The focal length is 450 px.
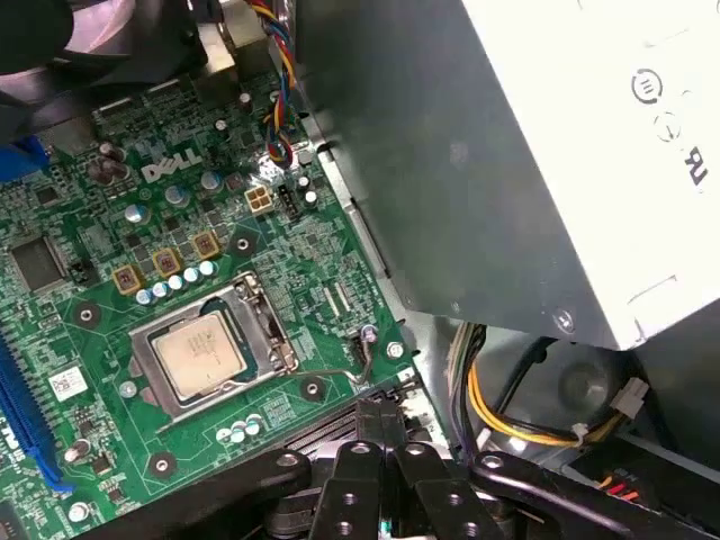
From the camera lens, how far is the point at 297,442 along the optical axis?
0.679 feet

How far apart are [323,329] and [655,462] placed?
0.167m

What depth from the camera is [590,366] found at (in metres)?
0.245

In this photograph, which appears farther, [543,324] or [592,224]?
[543,324]

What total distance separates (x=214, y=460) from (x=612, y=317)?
18.5 centimetres

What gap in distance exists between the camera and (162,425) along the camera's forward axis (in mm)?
201

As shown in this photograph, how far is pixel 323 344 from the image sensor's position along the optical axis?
213 millimetres

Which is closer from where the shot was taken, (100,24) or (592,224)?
(592,224)

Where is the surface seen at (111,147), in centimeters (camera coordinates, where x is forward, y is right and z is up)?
(19.0, -10.6, 5.6)

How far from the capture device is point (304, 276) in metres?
0.212

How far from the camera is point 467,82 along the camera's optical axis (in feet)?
0.281

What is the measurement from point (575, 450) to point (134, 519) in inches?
8.77

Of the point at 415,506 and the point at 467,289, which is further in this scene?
the point at 467,289

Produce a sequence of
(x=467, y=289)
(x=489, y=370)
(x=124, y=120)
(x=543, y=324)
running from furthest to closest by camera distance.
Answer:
(x=489, y=370), (x=124, y=120), (x=467, y=289), (x=543, y=324)

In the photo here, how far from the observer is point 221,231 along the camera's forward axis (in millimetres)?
206

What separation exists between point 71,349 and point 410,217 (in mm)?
160

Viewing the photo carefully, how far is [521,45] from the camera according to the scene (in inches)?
3.03

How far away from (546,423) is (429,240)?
15.2 cm

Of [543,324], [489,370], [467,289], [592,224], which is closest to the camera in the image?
[592,224]

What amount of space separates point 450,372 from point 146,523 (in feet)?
0.531

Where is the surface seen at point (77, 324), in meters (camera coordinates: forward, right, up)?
(0.196, -0.125, -0.020)

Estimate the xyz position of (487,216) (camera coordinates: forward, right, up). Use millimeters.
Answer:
(103, 30, 14)

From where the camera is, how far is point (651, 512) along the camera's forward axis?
8.6 centimetres
